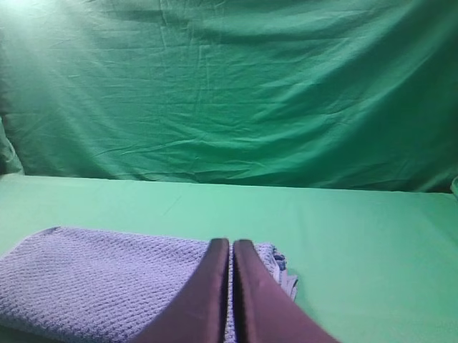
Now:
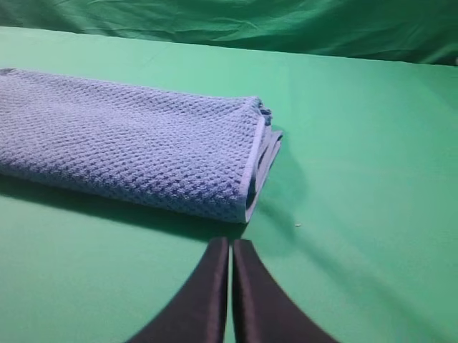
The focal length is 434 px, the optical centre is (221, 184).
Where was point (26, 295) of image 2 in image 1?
out of view
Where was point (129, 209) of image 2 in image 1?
out of view
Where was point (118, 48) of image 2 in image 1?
[146, 193]
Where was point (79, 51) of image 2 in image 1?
[113, 198]
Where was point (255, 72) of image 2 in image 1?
[266, 209]
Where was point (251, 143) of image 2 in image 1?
hidden
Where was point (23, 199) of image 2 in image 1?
out of view
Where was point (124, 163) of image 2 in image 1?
hidden
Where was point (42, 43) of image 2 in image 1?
[82, 192]
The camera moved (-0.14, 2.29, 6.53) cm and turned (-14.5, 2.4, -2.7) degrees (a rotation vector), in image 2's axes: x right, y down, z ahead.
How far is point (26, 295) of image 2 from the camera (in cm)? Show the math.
In image 1: out of view, so can't triangulate
Estimated depth: about 29.4 cm
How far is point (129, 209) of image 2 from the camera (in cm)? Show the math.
In image 1: out of view, so can't triangulate
Estimated depth: about 35.9 cm
